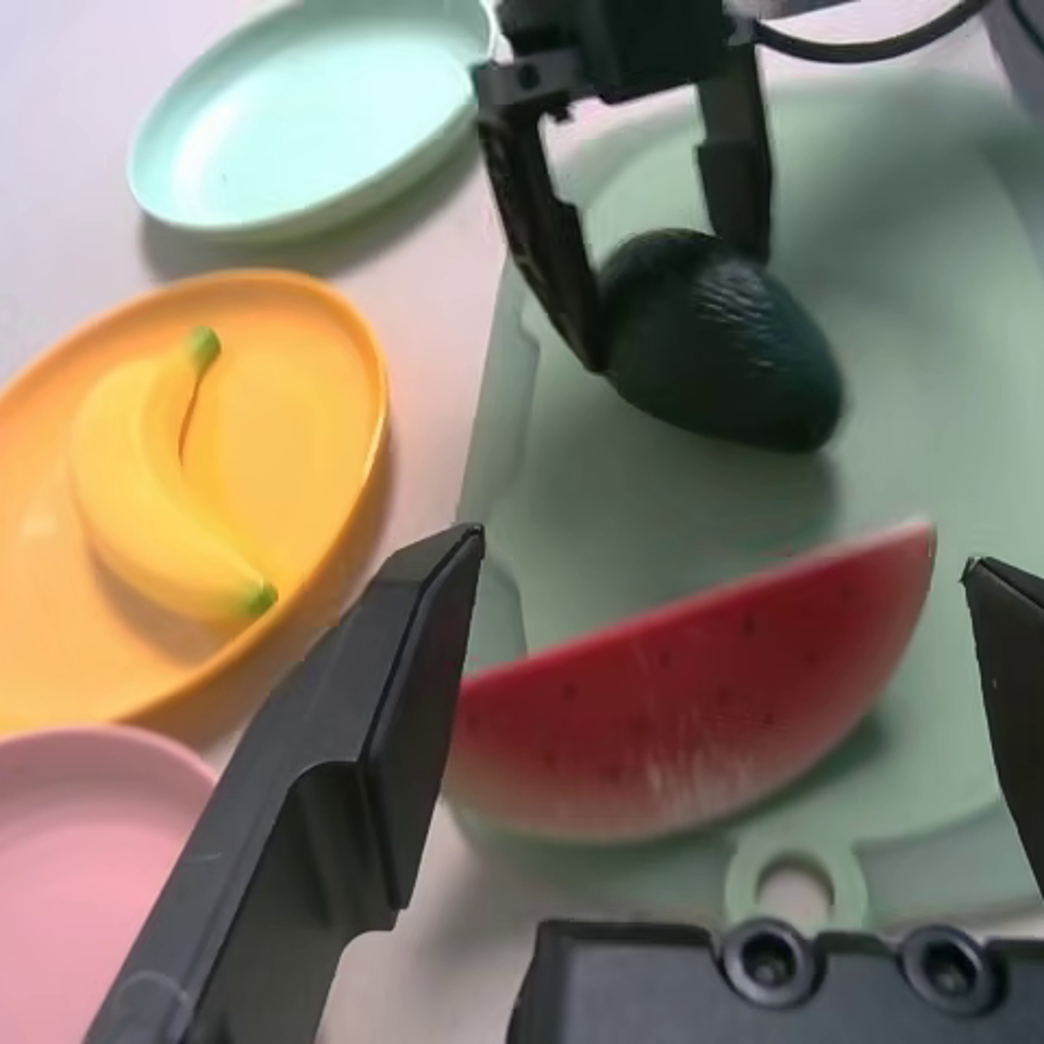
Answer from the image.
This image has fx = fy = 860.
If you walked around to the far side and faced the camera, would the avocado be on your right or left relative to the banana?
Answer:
Left
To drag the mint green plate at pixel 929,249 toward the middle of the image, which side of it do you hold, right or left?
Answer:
Left
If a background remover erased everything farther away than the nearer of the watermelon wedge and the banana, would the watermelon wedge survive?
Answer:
Yes
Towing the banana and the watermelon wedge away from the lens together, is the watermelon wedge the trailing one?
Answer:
Yes
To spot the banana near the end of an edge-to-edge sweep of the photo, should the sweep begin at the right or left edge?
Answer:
Right
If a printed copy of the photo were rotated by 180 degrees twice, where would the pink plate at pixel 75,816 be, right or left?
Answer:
Left
